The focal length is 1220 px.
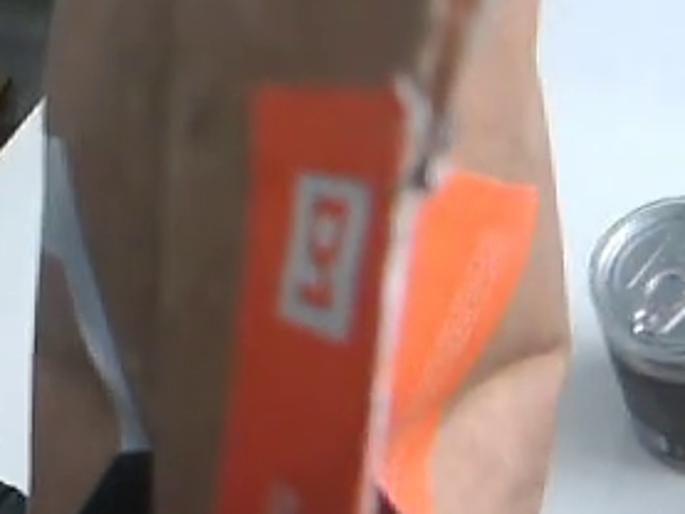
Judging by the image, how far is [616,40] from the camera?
0.77 meters

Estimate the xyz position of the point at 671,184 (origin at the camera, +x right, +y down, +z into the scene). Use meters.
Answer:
(0.179, -0.040, 0.695)

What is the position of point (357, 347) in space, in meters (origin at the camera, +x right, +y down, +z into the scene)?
(0.001, 0.005, 0.066)

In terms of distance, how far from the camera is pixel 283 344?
6.9 cm

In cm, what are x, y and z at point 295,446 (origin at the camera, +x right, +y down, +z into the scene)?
(-0.3, 1.1, 7.0)

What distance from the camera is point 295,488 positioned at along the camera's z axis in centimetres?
7.0

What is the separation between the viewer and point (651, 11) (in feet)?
2.54

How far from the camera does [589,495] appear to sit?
604mm

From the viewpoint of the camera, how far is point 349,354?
67mm

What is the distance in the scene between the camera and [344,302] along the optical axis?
0.07m

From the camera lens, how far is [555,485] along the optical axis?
0.61 meters

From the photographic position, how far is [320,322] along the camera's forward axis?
6.8cm
